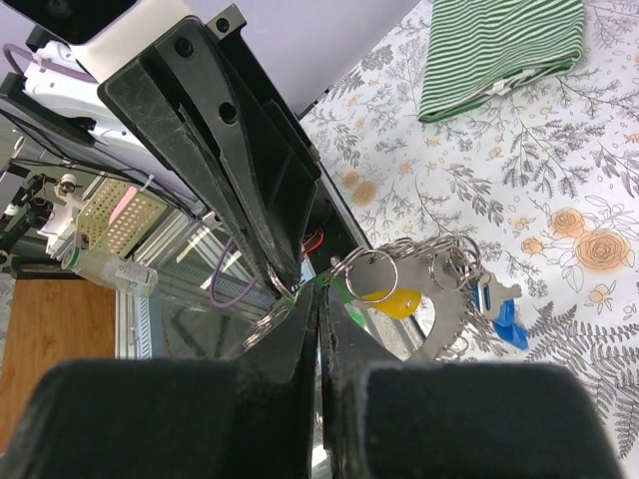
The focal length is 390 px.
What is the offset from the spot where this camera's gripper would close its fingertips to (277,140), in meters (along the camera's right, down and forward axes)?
(-0.023, -0.072, 0.051)

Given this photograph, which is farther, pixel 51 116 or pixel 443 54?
pixel 443 54

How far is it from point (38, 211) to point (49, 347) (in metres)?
0.976

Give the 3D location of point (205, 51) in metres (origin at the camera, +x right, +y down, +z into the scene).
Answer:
(-0.051, -0.083, 0.166)

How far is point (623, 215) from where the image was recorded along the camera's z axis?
1.142 ft

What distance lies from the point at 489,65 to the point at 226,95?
435mm

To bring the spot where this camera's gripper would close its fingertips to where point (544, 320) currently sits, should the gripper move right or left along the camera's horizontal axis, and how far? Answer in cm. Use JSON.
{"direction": "right", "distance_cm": 20.3}

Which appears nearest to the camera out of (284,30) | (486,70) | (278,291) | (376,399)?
(376,399)

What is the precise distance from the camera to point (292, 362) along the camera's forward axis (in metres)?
0.077

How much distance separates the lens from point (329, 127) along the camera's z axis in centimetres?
66.1

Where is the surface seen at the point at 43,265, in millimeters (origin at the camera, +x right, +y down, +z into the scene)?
(-1082, 85, 1495)

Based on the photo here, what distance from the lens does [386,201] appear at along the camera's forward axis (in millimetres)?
522

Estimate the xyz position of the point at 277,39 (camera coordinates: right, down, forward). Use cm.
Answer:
(-8.0, -35.8, 67.9)

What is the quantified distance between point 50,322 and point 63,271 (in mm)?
611

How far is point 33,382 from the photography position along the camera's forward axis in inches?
66.50

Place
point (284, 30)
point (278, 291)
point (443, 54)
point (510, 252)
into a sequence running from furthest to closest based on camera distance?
point (284, 30) → point (443, 54) → point (510, 252) → point (278, 291)

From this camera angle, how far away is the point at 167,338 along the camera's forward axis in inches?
28.38

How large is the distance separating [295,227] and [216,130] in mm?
56

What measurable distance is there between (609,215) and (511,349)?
6.01 inches

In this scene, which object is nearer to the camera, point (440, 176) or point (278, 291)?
point (278, 291)

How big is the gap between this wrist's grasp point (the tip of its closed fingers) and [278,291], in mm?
22

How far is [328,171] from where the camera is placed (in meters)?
0.617

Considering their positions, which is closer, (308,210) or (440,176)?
(308,210)

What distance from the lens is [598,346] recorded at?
1.057 feet

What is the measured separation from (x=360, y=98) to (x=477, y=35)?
0.193 m

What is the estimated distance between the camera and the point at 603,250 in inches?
13.63

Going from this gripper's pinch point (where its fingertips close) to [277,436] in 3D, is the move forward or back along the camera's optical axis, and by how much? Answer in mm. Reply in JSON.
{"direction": "back", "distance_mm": 103}
